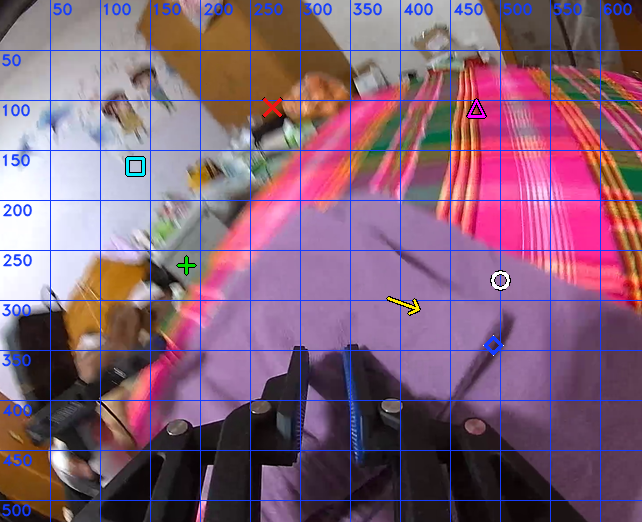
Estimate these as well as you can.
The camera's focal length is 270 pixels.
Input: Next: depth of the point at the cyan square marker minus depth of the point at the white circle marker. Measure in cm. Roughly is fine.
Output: 126 cm.
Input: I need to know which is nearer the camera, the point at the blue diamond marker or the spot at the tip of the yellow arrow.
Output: The point at the blue diamond marker.
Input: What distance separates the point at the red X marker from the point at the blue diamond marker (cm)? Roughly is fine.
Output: 160 cm.
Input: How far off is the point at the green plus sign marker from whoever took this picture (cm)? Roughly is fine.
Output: 125 cm.
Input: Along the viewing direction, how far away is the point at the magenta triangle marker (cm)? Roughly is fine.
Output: 25 cm.
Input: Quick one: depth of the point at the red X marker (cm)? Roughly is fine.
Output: 136 cm.
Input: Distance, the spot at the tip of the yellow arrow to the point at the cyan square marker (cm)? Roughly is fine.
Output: 186 cm.
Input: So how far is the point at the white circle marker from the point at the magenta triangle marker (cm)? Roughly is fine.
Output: 26 cm.
